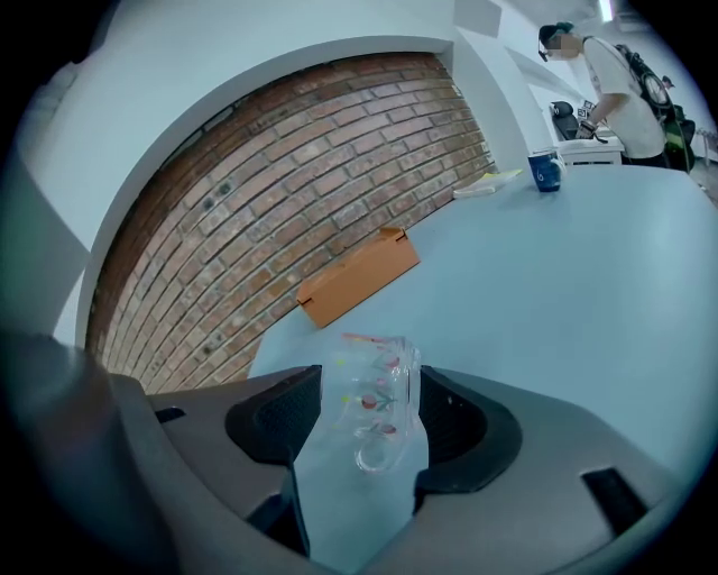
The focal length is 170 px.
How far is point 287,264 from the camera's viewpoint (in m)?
0.504

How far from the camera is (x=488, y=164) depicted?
599 millimetres

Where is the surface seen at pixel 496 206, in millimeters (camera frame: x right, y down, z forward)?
(341, -205, 349)

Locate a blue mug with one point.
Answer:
(546, 171)

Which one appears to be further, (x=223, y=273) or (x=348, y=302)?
(x=223, y=273)

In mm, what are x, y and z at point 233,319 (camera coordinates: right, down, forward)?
(-452, 119, 495)

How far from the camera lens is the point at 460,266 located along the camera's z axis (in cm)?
25.2

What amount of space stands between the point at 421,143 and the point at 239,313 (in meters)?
0.892

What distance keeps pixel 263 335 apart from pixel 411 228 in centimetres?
64.5

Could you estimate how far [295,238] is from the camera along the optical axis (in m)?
0.490

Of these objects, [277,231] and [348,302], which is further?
[277,231]

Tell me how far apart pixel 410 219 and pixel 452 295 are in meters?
0.439

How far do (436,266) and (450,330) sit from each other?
147 millimetres

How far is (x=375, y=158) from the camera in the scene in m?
0.482

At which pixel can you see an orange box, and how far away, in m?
(360, 276), 0.309 m

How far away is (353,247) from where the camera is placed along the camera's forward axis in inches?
21.60

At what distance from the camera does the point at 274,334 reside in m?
0.462

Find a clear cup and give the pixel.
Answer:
(374, 386)

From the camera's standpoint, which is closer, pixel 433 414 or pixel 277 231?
pixel 433 414

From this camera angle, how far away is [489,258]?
226mm
